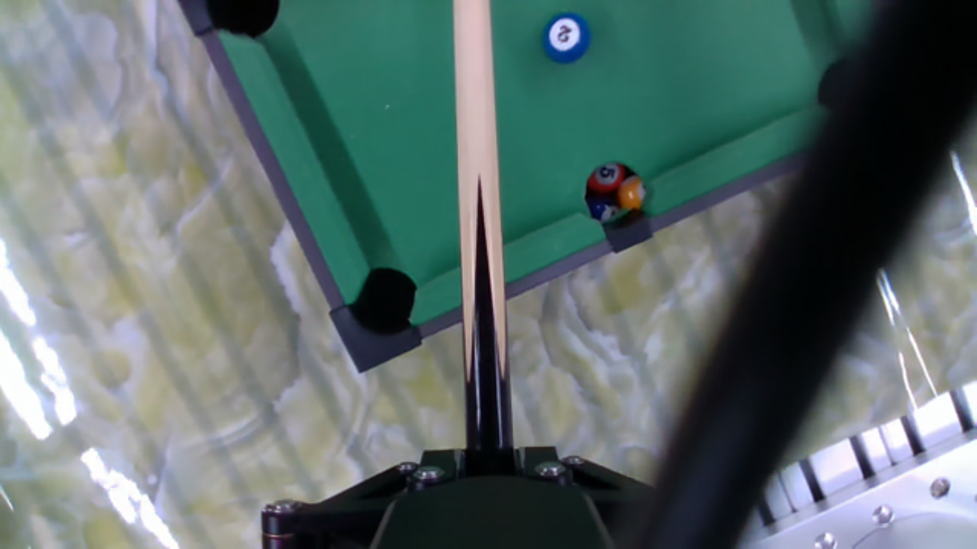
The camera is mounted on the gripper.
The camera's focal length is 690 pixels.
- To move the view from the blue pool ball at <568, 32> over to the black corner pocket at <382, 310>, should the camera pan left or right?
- left
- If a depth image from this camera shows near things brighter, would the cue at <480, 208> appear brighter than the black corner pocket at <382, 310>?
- yes
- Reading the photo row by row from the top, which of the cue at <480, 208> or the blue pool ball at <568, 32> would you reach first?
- the blue pool ball
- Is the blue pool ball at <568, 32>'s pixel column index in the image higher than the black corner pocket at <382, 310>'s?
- yes
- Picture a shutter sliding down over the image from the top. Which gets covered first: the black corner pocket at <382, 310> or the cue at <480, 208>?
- the cue
